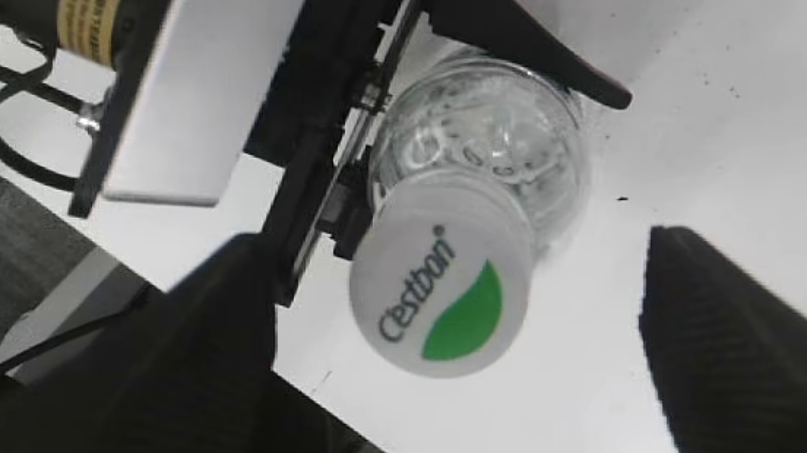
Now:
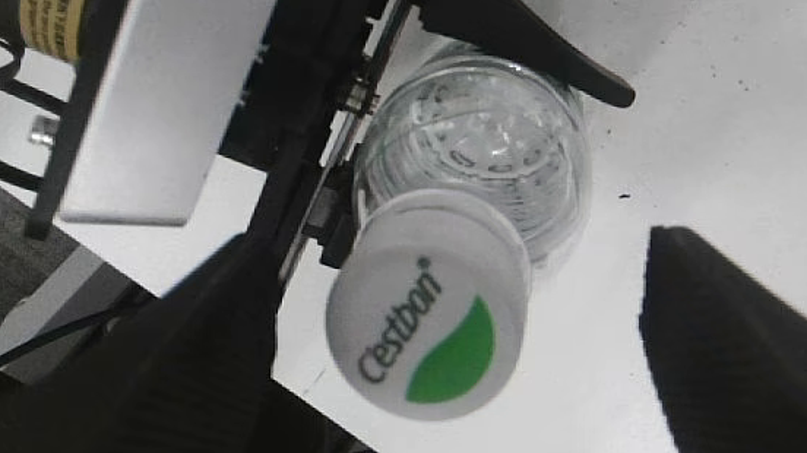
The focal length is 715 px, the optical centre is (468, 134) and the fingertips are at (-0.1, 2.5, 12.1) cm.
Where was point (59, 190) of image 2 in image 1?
[102, 171]
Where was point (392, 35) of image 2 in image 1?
[403, 40]
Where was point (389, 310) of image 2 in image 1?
[407, 274]
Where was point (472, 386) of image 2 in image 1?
[482, 344]
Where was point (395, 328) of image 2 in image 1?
[412, 290]
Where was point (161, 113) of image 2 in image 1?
[199, 100]
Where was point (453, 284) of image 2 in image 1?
[466, 249]
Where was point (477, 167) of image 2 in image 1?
[484, 166]
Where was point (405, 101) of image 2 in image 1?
[416, 99]
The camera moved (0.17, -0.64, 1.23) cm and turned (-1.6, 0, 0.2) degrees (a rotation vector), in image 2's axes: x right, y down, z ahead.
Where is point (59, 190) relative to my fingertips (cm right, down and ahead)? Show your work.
In image 1: (102, 171)
Lens distortion: small
With the camera's turn undone = (102, 171) rotated by (1.6, 0, -0.2) degrees = (102, 152)
Shift in x = 102 - 59 = 43 px
Pixels from centre = 102 - 468 = -366 px
Depth = (focal length * move right - pixels from centre * move ahead) / shift = (715 * 0.17 - (-366) * 1.23) / 43 = (121.55 - (-450.18)) / 43 = 571.73 / 43 = 13.3 cm
Right of the camera = (x - centre x) * depth / focal length = (59 - 468) * 13.3 / 715 = -7.6 cm
Down from the camera = (y - centre y) * depth / focal length = (190 - 134) * 13.3 / 715 = 1.0 cm
Offset = (right, down, depth) - fingertips = (-7.6, 1.0, 13.3) - (-0.1, 2.5, 12.1) = (-7.5, -1.5, 1.2) cm
Between the fingers? no
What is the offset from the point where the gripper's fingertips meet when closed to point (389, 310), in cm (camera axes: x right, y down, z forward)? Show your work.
In image 1: (407, 274)
Lens distortion: small
With the camera's turn undone = (407, 274) rotated by (1.6, 0, -0.2) degrees = (408, 254)
Shift in y = 254 - 310 = -56 px
Pixels from centre = 254 - 134 = 120 px
Depth = (focal length * move down - pixels from centre * move ahead) / shift = (715 * (-0.64) - 120 * 1.23) / (-56) = (-457.6 - 147.6) / (-56) = -605.2 / (-56) = 10.8 cm
Right of the camera = (x - centre x) * depth / focal length = (389 - 468) * 10.8 / 715 = -1.2 cm
Down from the camera = (y - centre y) * depth / focal length = (310 - 134) * 10.8 / 715 = 2.7 cm
Offset = (right, down, depth) - fingertips = (-1.2, 2.7, 10.8) - (-0.1, 2.5, 12.1) = (-1.1, 0.2, -1.3) cm
Between the fingers? yes
